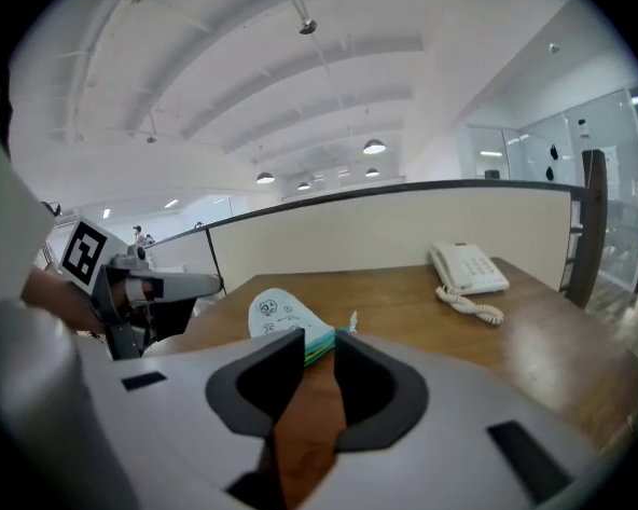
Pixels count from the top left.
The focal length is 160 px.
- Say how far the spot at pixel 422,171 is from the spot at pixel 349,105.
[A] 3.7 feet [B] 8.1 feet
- B
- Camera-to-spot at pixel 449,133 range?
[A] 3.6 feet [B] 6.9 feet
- B
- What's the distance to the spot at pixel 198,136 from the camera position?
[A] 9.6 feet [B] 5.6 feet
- A
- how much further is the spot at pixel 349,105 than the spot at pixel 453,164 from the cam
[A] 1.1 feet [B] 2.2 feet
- B
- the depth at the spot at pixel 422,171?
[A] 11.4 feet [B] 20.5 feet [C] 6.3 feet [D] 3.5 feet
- A
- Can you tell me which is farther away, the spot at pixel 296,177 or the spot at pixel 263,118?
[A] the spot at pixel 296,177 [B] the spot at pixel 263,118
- A
